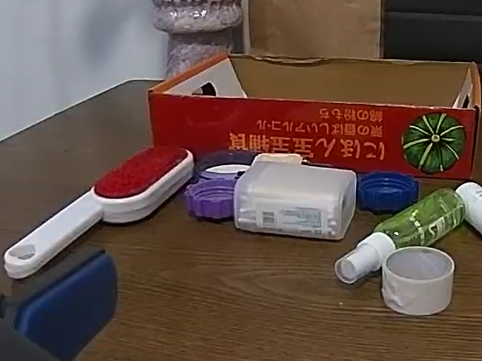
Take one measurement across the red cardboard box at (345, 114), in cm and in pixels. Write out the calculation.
Physical size ≈ 32.4 cm
Opposite edges: (149, 102), (476, 122)
Apparent size = √((476 − 149)² + (122 − 102)²) = 328 px
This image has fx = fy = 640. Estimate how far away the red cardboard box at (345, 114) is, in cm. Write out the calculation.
Distance from the camera = focal length × physical size ÷ apparent size = 640 × 32.4 ÷ 328 = 63.2 cm
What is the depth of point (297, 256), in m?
0.446
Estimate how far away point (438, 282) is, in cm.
36.9
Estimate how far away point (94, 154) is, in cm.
66.8
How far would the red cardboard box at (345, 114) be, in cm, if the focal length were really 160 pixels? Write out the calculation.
Distance from the camera = focal length × physical size ÷ apparent size = 160 × 32.4 ÷ 328 = 15.8 cm
